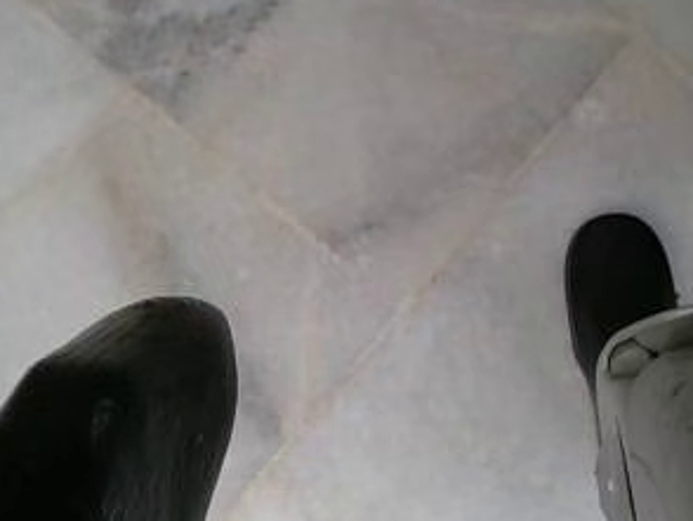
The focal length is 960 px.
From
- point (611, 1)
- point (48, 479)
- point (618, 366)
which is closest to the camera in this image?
point (48, 479)

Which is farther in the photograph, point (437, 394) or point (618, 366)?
point (437, 394)

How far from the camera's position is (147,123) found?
0.697 m

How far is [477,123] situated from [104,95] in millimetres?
266

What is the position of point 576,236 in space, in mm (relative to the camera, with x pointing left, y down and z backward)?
(-156, -16, -641)

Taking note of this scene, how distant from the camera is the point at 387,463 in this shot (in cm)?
66.8

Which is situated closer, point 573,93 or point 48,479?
point 48,479

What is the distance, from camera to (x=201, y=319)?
0.327 ft

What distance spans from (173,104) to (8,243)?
0.159 metres

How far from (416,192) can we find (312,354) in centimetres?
13.4

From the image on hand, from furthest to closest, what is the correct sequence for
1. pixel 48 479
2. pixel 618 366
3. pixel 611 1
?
1. pixel 611 1
2. pixel 618 366
3. pixel 48 479

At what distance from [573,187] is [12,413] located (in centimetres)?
59.8

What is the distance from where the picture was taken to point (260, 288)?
0.683 metres

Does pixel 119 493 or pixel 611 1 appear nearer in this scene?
pixel 119 493

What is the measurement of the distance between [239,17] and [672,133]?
310 mm

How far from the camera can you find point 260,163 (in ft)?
2.237

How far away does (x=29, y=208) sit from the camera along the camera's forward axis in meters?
0.716

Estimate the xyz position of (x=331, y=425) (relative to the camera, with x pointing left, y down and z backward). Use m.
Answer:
(0.009, 0.115, -0.675)

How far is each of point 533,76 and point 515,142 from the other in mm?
46

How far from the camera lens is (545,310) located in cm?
64.6

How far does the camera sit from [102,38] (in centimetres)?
70.2

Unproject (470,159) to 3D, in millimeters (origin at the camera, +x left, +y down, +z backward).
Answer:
(-86, -69, -654)

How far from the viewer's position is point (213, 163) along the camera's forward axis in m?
0.688
